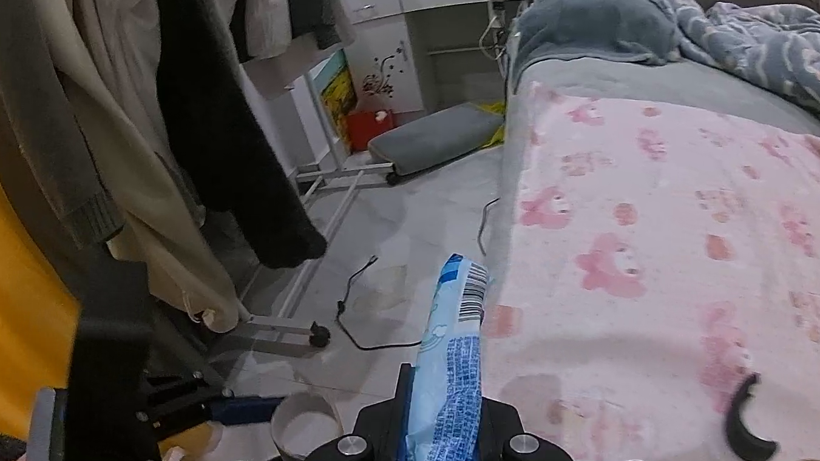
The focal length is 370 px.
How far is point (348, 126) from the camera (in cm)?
141.0
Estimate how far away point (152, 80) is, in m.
0.34
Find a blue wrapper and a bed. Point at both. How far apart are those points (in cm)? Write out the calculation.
Blue wrapper: pixel (450, 371), depth ≈ 9.9 cm
Bed: pixel (681, 207), depth ≈ 27.4 cm
Difference across the image ≈ 22.8 cm
Depth difference = 27.4 - 9.9 = 17.5 cm
Distance = sqrt(difference across the image^2 + depth difference^2) = sqrt(22.8^2 + 17.5^2) = 28.7 cm
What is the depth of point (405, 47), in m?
1.29
